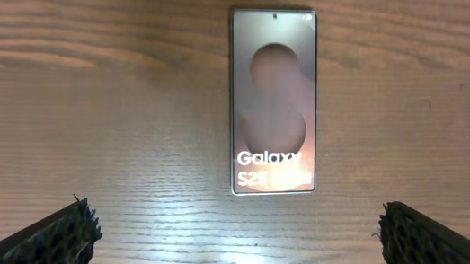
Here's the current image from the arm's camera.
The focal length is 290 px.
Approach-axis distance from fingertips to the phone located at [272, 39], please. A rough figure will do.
19 centimeters

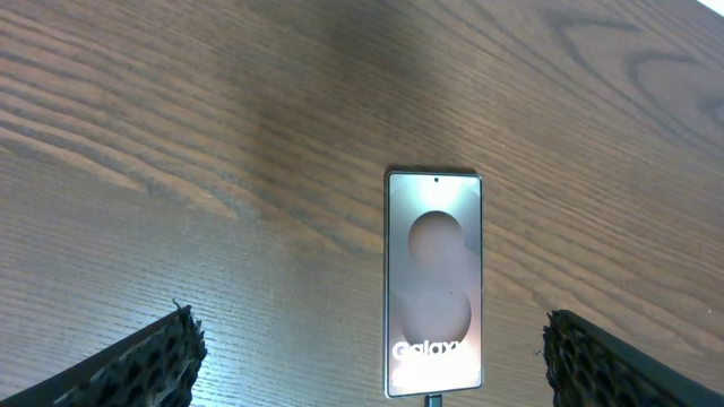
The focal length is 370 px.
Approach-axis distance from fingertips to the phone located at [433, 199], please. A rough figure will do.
18 centimeters

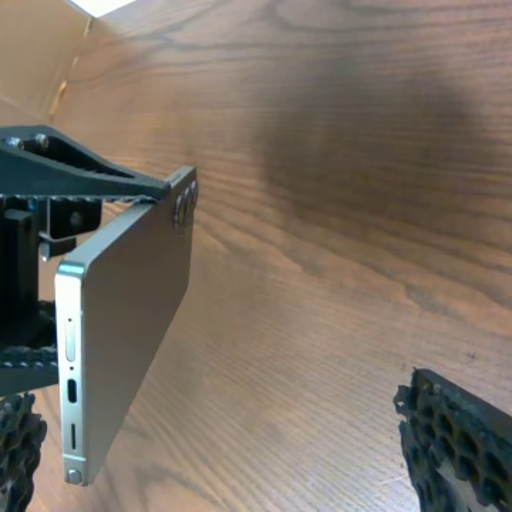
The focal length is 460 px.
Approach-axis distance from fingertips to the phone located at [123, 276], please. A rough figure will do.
7 centimeters

